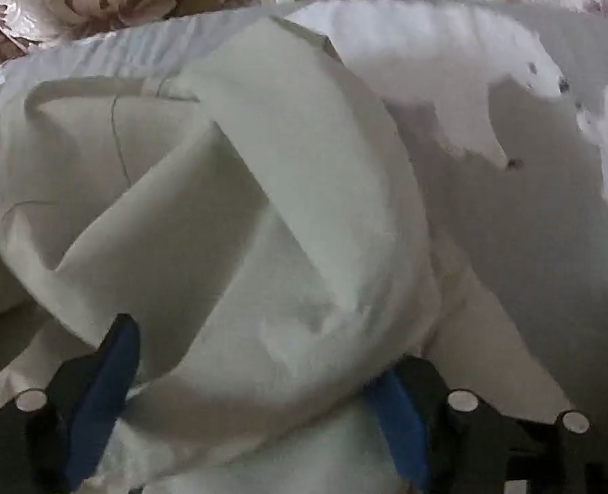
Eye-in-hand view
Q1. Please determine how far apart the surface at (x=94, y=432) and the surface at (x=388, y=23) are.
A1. 23 centimeters.

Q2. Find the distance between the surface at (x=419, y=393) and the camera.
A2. 8 centimeters.

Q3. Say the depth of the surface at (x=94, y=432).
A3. 7 centimeters.

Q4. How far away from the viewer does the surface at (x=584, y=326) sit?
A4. 14 centimeters.

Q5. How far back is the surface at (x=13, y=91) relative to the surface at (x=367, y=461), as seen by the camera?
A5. 18 centimeters.

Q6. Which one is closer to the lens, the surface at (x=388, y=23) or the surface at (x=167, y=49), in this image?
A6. The surface at (x=388, y=23).

